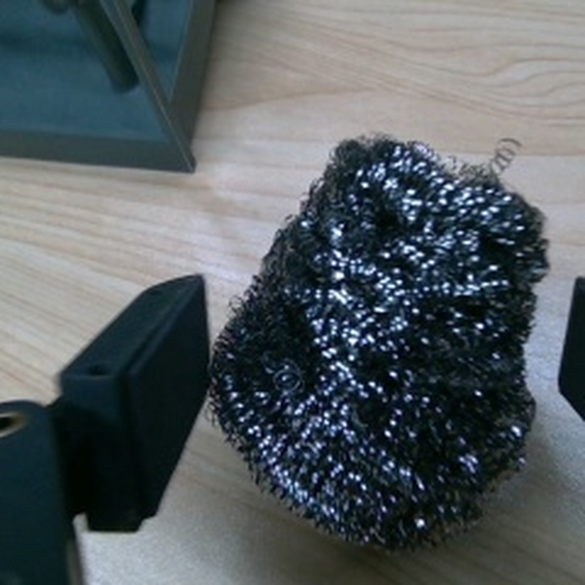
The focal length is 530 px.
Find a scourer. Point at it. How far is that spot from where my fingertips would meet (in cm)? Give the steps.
Where the fingertips would meet: pixel (384, 323), depth ≈ 11.2 cm
Scourer: pixel (381, 337), depth ≈ 7.9 cm
Ahead = object depth - fingertip depth = 7.9 - 11.2 = -3.3 cm
Right of the fingertips ≈ -0.3 cm
Down from the fingertips ≈ 0.0 cm
Straight-line distance = √(ahead² + right² + down²) = √((-3.3)² + (-0.3)² + 0.0²) = 3.3 cm
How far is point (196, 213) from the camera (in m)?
0.15
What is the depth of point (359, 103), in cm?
16.3
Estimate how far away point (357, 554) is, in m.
0.11
